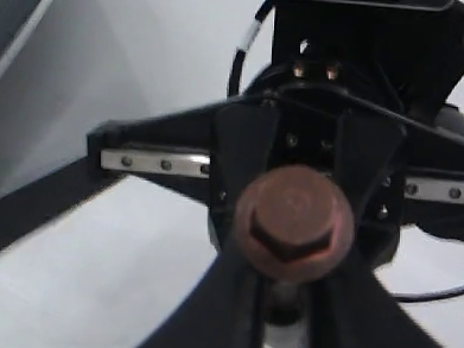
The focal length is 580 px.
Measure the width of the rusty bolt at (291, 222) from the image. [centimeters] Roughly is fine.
Looks like 2 cm.
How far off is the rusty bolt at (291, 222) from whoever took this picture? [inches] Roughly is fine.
It's about 3 in away.
